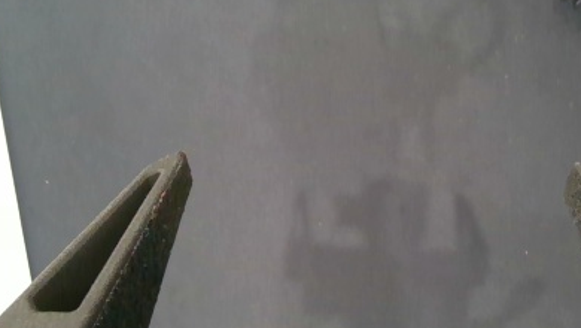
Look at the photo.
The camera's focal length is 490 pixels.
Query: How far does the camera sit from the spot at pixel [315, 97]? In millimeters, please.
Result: I'd estimate 329 millimeters.
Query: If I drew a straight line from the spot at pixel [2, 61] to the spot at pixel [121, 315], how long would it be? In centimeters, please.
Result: I'd say 34.8 centimeters.
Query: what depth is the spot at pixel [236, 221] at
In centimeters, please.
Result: Estimated at 34.0 centimeters.
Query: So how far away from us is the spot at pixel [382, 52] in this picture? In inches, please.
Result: 12.6 inches, roughly.
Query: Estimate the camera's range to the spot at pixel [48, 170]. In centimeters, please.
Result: About 36.4 centimeters.
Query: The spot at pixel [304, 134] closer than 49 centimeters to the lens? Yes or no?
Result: Yes.
